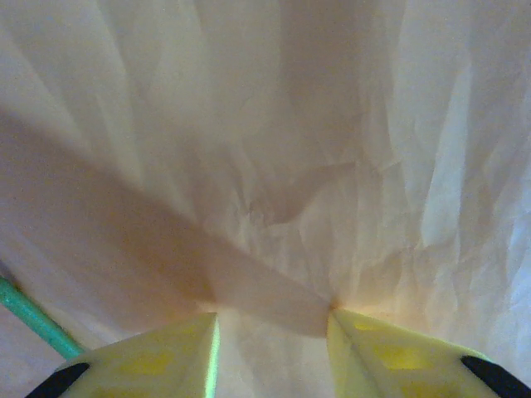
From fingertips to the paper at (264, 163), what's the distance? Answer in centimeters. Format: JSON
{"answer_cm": 4.9}
